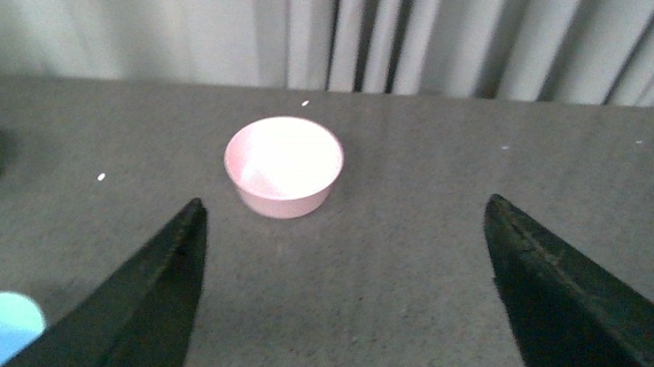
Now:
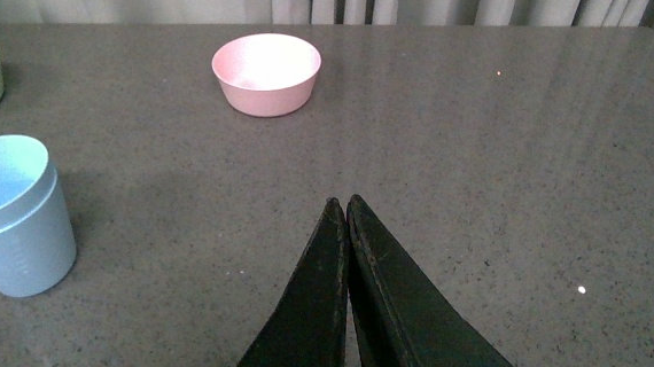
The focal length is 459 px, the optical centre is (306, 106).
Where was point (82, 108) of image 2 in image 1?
[82, 195]
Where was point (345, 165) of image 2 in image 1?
[367, 289]
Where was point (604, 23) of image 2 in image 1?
[637, 102]
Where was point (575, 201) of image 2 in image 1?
hidden
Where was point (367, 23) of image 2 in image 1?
[388, 91]
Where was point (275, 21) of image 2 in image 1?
[291, 85]
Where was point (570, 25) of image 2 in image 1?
[602, 104]
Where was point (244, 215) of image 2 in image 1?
[258, 356]
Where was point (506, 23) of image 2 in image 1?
[535, 97]
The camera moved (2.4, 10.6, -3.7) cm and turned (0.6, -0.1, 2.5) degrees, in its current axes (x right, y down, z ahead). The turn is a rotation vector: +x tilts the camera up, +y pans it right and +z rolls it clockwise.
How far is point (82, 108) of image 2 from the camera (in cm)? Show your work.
In image 1: (82, 195)
Lens distortion: small
Corrected for the turn = (82, 195) rotated by (-0.6, 0.1, -2.5) degrees = (87, 210)
Parallax in y = 210 − 108 = 102 px
Pixels from centre = 210 − 106 = 104 px
Depth = (focal length × move down − pixels from centre × move ahead) ÷ parallax = (459 × 10.6 − 104 × (-3.7)) ÷ 102 = (4865.4 − (-384.8)) ÷ 102 = 5250.2 ÷ 102 = 51.5 cm
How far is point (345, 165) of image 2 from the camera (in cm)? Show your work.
In image 1: (367, 289)
Lens distortion: small
Corrected for the turn = (367, 289) rotated by (-0.6, 0.1, -2.5) degrees = (376, 292)
Parallax in y = 292 − 165 = 127 px
Pixels from centre = 292 − 106 = 186 px
Depth = (focal length × move down − pixels from centre × move ahead) ÷ parallax = (459 × 10.6 − 186 × (-3.7)) ÷ 127 = (4865.4 − (-688.2)) ÷ 127 = 5553.6 ÷ 127 = 43.7 cm
